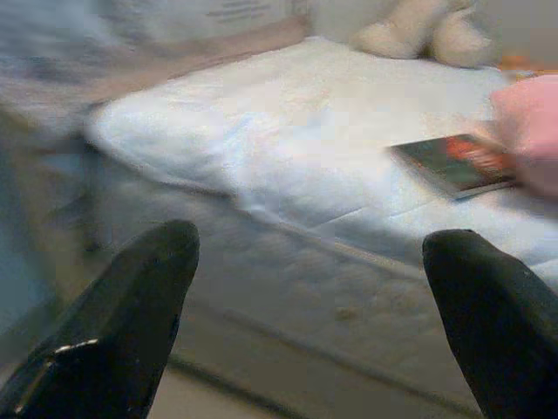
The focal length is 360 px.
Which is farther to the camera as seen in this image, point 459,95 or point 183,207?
point 459,95

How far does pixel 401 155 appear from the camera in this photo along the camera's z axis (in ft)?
1.787

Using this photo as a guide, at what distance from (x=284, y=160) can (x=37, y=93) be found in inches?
14.91

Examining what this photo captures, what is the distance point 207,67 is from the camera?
0.858 metres

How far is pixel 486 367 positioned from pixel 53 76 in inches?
26.63

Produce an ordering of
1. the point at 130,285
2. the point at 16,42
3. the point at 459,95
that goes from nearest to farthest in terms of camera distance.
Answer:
the point at 130,285 < the point at 16,42 < the point at 459,95

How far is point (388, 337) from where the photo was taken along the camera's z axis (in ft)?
1.748

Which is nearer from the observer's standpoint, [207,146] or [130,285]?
[130,285]

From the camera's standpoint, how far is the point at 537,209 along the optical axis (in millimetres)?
457

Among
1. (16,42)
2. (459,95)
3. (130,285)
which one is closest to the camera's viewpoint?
(130,285)

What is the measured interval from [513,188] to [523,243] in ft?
0.326

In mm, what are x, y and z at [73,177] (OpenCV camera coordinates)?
(-349, -52, 594)

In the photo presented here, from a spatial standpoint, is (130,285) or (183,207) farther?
(183,207)

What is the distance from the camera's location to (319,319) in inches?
22.56

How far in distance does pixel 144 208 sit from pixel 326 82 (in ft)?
1.715

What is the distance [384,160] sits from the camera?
1.791 ft

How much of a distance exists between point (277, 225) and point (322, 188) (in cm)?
8.5

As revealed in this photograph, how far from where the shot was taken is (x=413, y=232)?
1.513 ft

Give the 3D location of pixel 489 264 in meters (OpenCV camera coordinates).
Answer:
(0.044, 0.012, 0.074)

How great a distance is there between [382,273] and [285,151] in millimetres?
229

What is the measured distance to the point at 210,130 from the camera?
57.2 cm

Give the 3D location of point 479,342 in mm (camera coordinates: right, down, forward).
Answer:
(41, 28, 74)

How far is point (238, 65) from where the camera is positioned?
2.928ft
